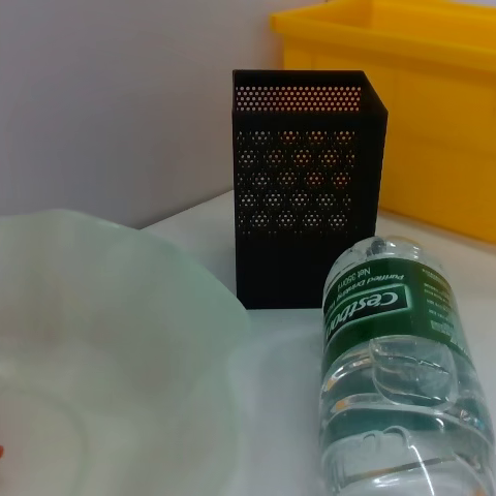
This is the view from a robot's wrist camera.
- Give an estimate of the distance between the trash can located at (x=461, y=113) and the fruit plate located at (x=99, y=340). Answer in m. Use a full sentence.
- The direct distance between the trash can and the fruit plate works out to 0.238 m.
- For a two-finger grasp, how wide is the pen holder in m? Use a full sentence.
- To fit around the pen holder, the fingers should spread 0.069 m.
- Estimate depth: the fruit plate. Answer in m. Use a full sentence.
- The estimated depth of the fruit plate from the camera is 0.296 m.
- Sanity check: how long is the pen holder really in m? Tell me briefly.
- Along its longest axis, the pen holder measures 0.129 m.
